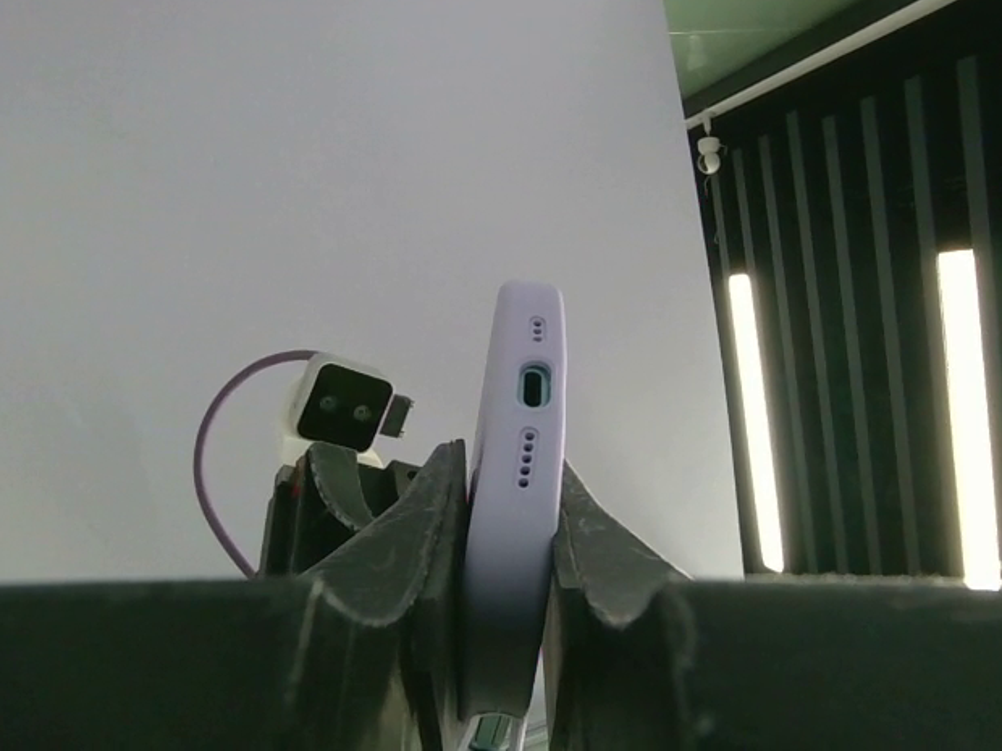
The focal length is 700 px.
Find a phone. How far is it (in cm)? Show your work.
Location: (521, 420)
Endpoints: (496, 710), (533, 282)
Size in pixels = √((533 - 496)² + (710 - 282)²) = 430 px
Physical size ≈ 7.6 cm
Depth = focal length × physical size / size in pixels = 700 × 7.6 / 430 = 12.4 cm
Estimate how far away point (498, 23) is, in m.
0.86
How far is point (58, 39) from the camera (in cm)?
71.8
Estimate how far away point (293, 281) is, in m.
0.80
